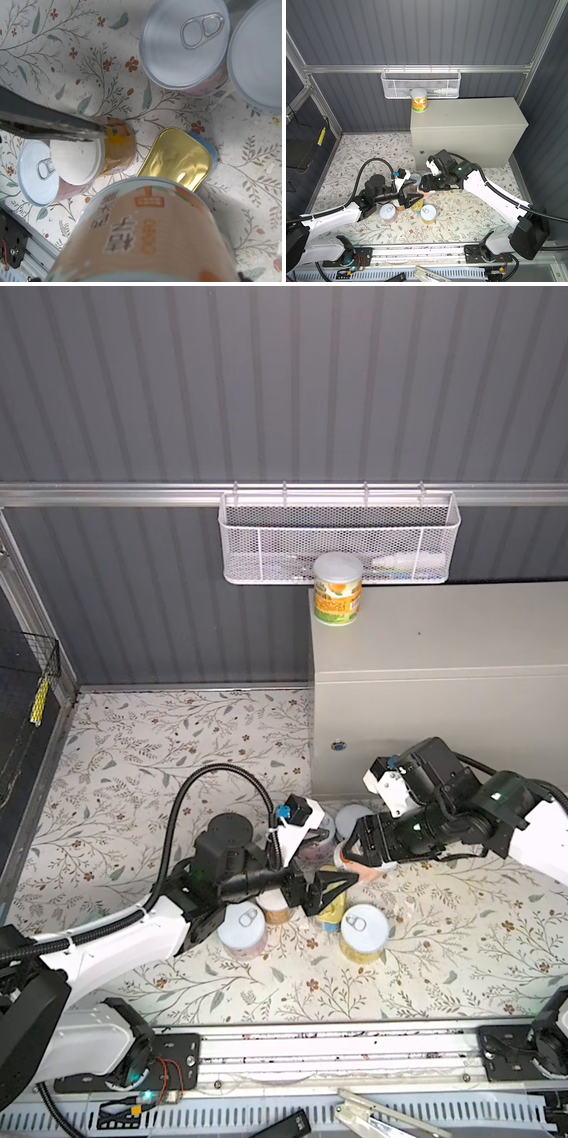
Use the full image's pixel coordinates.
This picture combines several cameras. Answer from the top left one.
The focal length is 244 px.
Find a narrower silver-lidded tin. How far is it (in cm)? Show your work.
Location: (184, 50)
Edges: (140, 36), (228, 42)
Apparent size = sqrt((228 - 140)^2 + (42 - 36)^2) = 88 px
True size: about 7.3 cm
Distance from the camera = focal length * true size / apparent size = 244 * 7.3 / 88 = 20.2 cm
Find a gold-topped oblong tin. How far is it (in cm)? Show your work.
Location: (177, 158)
Edges: (151, 150), (215, 168)
Apparent size = sqrt((215 - 151)^2 + (168 - 150)^2) = 66 px
True size: about 5.9 cm
Distance from the camera = focal length * true size / apparent size = 244 * 5.9 / 66 = 21.8 cm
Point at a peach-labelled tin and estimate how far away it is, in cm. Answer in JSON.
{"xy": [145, 242], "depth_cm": 6.9}
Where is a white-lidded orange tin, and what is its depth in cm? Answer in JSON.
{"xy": [114, 150], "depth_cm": 24.7}
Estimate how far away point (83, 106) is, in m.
0.322
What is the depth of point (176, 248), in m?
0.068
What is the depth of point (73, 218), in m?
0.348
